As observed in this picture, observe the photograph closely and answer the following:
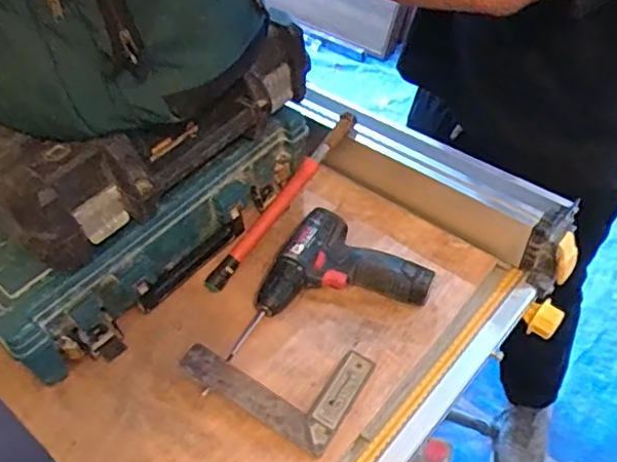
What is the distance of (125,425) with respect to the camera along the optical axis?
0.640 meters

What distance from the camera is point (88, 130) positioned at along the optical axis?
1.907ft

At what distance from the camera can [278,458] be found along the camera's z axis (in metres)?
0.609

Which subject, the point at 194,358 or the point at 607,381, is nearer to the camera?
the point at 194,358

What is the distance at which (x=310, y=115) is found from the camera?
2.691ft

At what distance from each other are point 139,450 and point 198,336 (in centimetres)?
14.9

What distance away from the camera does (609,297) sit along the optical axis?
171.2 centimetres

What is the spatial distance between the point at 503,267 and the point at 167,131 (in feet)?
1.491

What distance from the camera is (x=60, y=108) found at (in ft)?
1.869

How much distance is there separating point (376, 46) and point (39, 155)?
2.183 metres

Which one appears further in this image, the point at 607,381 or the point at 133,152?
the point at 607,381

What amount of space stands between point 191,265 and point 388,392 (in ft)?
0.992

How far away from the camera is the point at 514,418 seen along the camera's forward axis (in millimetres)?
1423

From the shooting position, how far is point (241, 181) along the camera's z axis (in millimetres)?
761

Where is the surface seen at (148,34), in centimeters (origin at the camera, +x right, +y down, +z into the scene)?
(-15.0, -18.3, 54.5)

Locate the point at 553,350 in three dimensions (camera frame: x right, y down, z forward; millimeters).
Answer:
(519, 254, 1278)

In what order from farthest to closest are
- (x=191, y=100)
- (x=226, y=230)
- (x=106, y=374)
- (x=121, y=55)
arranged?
(x=226, y=230) > (x=106, y=374) > (x=191, y=100) > (x=121, y=55)

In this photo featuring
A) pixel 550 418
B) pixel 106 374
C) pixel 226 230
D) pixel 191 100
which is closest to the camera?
pixel 191 100

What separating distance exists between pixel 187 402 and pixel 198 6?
41.7cm

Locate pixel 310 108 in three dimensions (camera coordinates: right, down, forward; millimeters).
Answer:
(2, -170, 821)

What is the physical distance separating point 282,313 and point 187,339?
0.394ft

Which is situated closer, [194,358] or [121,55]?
[121,55]

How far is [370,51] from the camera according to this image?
258.5 centimetres
